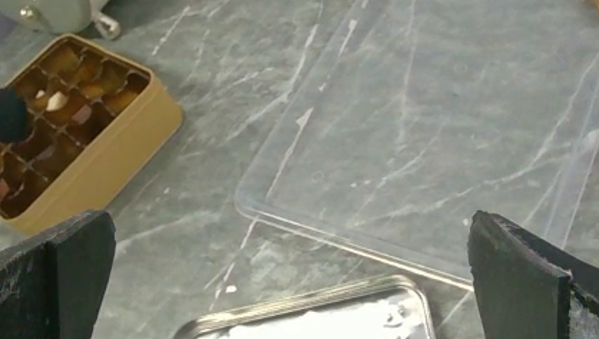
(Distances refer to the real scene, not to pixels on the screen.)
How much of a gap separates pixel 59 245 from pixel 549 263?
0.089m

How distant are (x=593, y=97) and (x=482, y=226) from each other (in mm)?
365

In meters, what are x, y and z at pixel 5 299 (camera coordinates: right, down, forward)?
(-0.047, 0.021, 0.100)

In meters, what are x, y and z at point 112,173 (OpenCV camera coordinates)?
(-0.166, 0.004, 0.558)

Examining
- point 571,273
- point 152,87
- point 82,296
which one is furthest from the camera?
point 152,87

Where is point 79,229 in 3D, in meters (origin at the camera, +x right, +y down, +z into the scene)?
(-0.045, 0.012, 0.130)

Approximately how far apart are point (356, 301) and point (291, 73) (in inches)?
9.67

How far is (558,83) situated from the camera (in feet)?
1.547

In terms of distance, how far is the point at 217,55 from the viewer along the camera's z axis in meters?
0.645

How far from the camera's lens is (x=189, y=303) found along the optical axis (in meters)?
0.474

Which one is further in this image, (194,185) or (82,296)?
(194,185)

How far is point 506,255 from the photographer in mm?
120

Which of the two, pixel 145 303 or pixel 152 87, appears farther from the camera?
pixel 152 87

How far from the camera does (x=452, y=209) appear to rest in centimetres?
44.0

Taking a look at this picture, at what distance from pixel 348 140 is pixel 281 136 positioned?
0.210 ft

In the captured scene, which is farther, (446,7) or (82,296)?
(446,7)

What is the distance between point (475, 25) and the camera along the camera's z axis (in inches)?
21.21

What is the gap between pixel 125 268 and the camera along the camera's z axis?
51.7 cm

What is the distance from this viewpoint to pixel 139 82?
0.590 metres

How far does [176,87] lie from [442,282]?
351mm

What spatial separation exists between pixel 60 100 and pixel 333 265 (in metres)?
0.333

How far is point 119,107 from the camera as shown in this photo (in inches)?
23.21

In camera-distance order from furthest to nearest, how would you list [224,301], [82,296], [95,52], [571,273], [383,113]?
[95,52]
[383,113]
[224,301]
[82,296]
[571,273]
